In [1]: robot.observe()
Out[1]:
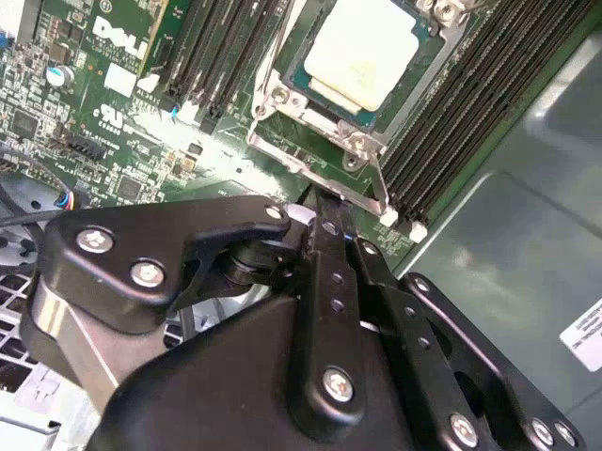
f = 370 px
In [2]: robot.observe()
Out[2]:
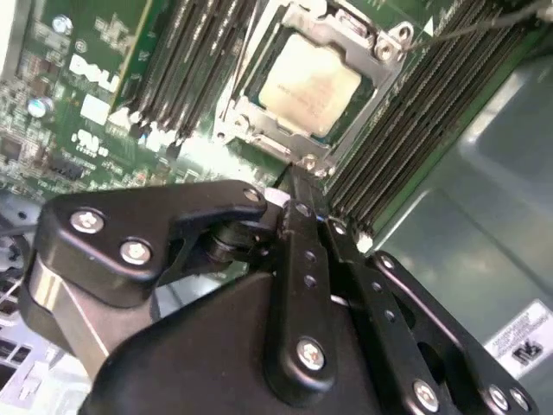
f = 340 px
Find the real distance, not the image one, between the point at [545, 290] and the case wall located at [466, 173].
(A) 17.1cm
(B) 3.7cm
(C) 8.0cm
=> (C)
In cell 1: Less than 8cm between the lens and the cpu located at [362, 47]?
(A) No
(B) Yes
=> (A)
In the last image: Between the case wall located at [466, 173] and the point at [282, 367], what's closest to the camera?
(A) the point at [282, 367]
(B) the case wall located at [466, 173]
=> (A)
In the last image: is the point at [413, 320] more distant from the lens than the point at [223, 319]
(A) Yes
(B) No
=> (A)
